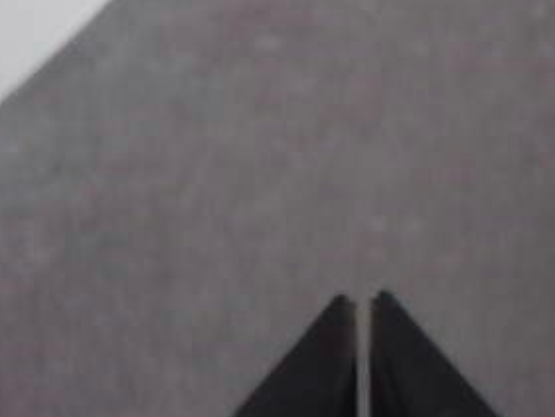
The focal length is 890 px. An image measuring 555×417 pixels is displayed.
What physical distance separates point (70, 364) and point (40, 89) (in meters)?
0.238

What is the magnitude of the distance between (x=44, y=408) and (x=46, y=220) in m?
0.117

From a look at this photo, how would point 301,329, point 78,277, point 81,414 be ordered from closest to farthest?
point 81,414 < point 301,329 < point 78,277

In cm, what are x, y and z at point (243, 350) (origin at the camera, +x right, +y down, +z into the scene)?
(-1.2, 5.1, 33.7)

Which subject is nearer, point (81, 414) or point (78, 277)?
point (81, 414)

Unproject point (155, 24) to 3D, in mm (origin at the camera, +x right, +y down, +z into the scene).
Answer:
(-83, -124, 607)

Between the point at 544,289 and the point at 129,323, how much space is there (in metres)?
0.160

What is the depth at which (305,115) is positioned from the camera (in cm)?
47.9

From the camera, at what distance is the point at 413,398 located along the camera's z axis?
3.68 inches

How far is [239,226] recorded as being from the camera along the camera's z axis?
402 millimetres

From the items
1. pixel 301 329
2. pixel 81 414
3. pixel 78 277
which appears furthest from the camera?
pixel 78 277

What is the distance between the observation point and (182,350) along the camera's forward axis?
0.341 meters

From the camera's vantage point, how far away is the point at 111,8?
0.641 meters

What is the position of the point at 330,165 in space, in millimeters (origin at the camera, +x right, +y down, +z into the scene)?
(26, -21, 437)

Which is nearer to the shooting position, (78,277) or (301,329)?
(301,329)

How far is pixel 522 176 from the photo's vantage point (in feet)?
1.352

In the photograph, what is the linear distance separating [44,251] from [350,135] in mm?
158

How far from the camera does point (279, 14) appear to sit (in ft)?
1.974

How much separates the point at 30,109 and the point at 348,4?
0.736 ft

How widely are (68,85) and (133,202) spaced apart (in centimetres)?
14.2

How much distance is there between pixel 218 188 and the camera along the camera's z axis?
1.403 ft

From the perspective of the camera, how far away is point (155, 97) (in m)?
0.513
